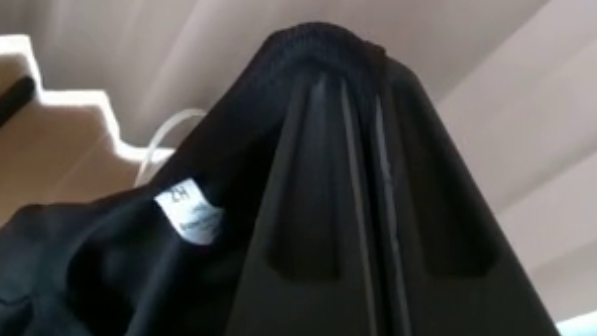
Of the two, the spot at column 96, row 114 and the spot at column 527, row 43, which one is farther back?
The spot at column 96, row 114.
Give the depth of the spot at column 59, row 191 relative to the camera. [centimetres] No need to be exact. Spell it out.
One hundred twenty-six centimetres.
Depth estimate for the spot at column 466, row 3, please. [centimetres] No need to be exact. Spell it out.
Seventy-four centimetres.
What's the length of the vector from the spot at column 595, row 268 to the spot at column 96, row 114? [centimetres] No need to be exact. Spell it out.
Ninety-eight centimetres.
farther from camera: the spot at column 595, row 268 or the spot at column 47, row 102?
The spot at column 47, row 102.
distance camera the spot at column 112, row 171
[centimetres] No need to be exact. Spell it out.
One hundred thirty-four centimetres.
How far is the spot at column 466, row 3 to the spot at column 59, row 191? [centimetres] No need to be exact. Spell it out.
Eighty-six centimetres.
